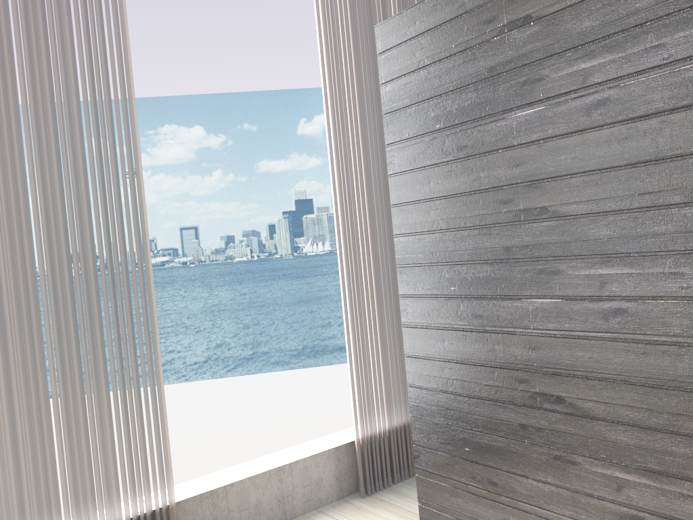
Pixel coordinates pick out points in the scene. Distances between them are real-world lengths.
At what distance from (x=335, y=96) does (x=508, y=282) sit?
4.53ft

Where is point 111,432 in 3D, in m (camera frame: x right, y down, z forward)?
(-0.88, 0.65, 2.25)

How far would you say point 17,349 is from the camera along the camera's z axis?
206 centimetres

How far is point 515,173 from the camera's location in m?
2.02

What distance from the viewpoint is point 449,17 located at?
2.18 meters

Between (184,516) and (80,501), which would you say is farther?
(184,516)

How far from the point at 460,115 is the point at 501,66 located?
0.76ft

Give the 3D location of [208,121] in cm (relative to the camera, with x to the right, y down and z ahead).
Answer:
(-714, -714, 3096)

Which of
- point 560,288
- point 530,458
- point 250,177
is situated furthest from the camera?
point 250,177

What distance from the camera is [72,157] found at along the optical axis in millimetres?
2189

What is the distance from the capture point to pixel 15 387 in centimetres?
205

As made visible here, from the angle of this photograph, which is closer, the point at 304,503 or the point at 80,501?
the point at 80,501

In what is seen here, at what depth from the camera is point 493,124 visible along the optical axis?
2072mm

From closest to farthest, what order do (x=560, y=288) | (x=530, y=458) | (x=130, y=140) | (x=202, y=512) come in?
1. (x=560, y=288)
2. (x=530, y=458)
3. (x=130, y=140)
4. (x=202, y=512)

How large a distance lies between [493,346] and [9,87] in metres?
1.92

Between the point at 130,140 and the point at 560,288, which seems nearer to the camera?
the point at 560,288

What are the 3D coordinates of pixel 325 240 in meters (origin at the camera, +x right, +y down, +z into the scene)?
(-1.09, -1.06, 31.81)

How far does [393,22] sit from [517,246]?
1.06 metres

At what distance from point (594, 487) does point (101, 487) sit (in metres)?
1.73

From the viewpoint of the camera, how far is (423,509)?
2.52 metres

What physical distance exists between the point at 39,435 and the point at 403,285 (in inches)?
57.5

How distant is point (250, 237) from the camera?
31281 millimetres

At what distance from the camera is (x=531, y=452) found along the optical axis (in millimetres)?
2063
